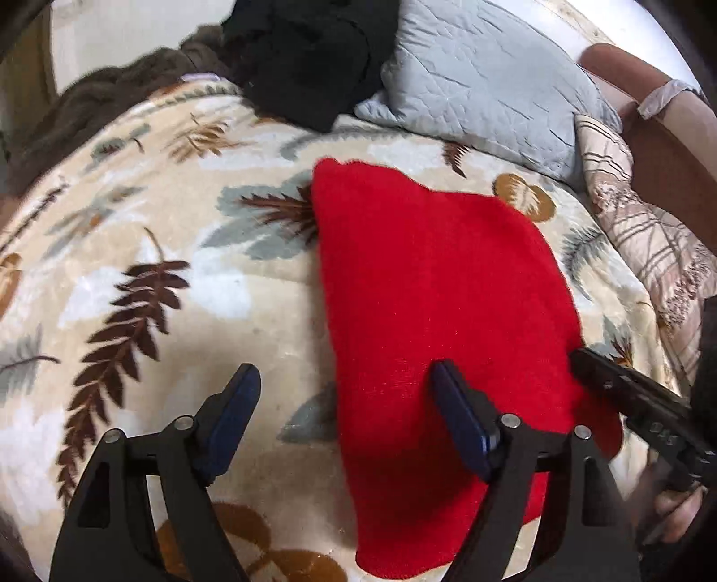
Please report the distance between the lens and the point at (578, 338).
142 mm.
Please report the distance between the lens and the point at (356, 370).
118 mm.
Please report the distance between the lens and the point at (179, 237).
192 mm.
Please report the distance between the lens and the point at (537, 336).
138 mm.
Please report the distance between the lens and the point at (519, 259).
173 mm.
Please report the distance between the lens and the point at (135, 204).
199 mm.
